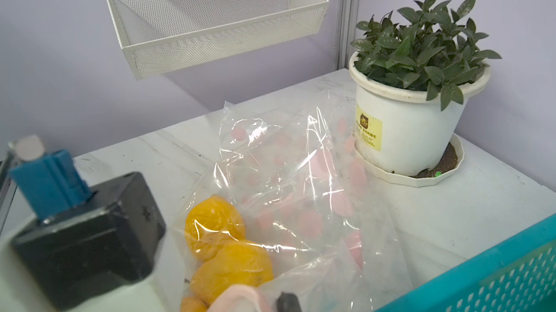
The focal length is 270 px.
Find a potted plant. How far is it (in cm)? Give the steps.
Position in the image: (416, 66)
Opposite edges: (357, 39), (465, 104)
Apparent span = √((465 - 357)² + (104 - 39)²) = 126 px
Physical span ≈ 13.3 cm
Depth = focal length × physical span / apparent span = 270 × 13.3 / 126 = 28.5 cm
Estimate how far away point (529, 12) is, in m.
0.37
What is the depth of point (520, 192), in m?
0.37
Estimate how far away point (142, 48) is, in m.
0.38
